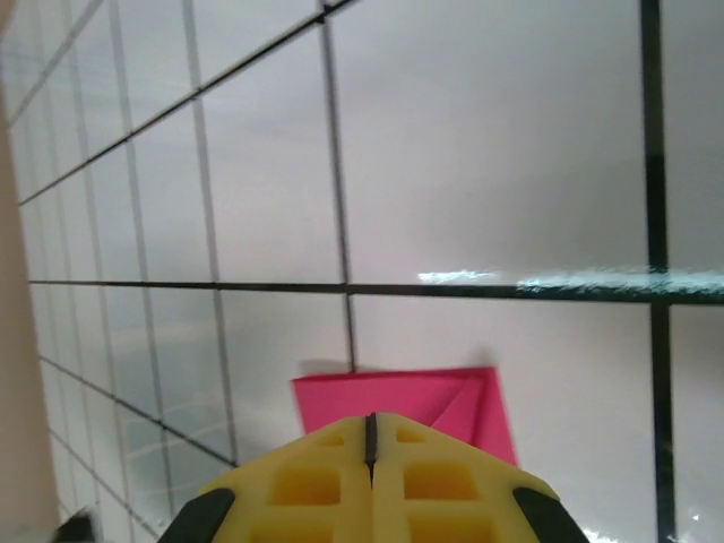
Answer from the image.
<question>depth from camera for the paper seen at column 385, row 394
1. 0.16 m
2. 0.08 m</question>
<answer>1</answer>
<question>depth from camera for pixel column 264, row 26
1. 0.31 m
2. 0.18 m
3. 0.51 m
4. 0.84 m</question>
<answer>2</answer>
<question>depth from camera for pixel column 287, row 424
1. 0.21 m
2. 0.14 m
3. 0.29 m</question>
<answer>1</answer>
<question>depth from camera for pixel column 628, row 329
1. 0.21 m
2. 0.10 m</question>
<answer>2</answer>
